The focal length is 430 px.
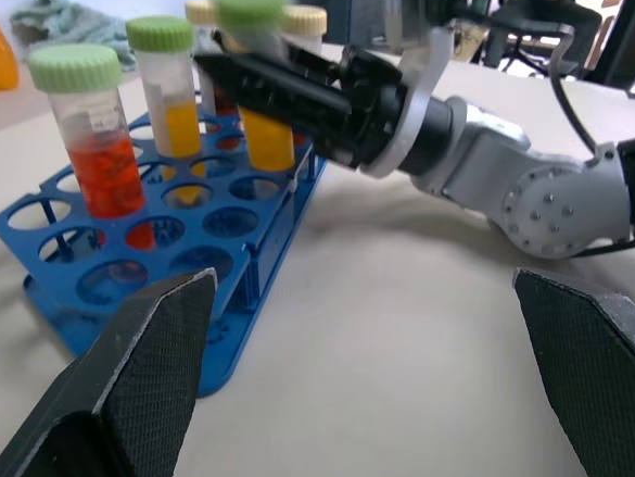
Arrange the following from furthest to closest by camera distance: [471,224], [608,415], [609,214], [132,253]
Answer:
[471,224] → [609,214] → [132,253] → [608,415]

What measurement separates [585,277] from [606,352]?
219 millimetres

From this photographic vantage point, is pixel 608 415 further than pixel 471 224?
No

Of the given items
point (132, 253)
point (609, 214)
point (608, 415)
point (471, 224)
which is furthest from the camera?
point (471, 224)

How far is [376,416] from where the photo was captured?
17.7 centimetres

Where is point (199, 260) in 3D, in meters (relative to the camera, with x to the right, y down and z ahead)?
(-0.054, 0.010, 0.201)

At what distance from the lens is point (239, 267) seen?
0.188 meters

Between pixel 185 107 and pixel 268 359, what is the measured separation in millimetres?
155

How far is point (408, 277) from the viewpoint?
9.81 inches

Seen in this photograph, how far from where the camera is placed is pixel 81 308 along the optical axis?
0.167 m

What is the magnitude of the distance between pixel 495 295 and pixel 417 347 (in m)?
0.063

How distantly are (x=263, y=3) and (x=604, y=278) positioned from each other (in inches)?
9.50

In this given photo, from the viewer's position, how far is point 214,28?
287 mm

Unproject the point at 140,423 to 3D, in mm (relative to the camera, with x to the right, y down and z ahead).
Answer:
(-26, 28, 65)

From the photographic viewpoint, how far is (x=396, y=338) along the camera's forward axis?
0.212 meters

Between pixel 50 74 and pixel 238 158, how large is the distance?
0.115 meters

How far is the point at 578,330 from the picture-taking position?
76 mm

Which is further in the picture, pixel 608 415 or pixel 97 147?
pixel 97 147

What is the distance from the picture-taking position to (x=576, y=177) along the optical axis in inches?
9.16

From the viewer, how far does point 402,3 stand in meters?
0.210

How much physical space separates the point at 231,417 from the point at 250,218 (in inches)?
3.80

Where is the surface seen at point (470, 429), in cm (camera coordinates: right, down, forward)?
(6.2, 7.8, 17.3)

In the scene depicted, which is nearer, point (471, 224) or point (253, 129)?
point (253, 129)
